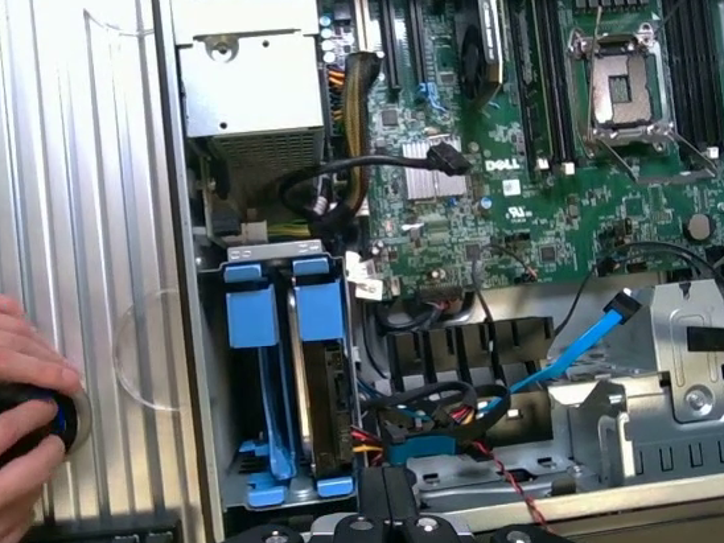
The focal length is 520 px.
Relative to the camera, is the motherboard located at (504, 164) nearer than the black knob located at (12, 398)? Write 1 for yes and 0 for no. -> 0
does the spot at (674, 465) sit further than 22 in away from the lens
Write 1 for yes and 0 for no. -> 0
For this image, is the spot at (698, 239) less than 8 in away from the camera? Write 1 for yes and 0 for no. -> 0
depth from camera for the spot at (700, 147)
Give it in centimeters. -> 40.7 cm
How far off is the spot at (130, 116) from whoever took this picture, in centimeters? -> 40.2 cm
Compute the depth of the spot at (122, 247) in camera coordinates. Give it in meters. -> 0.395 m
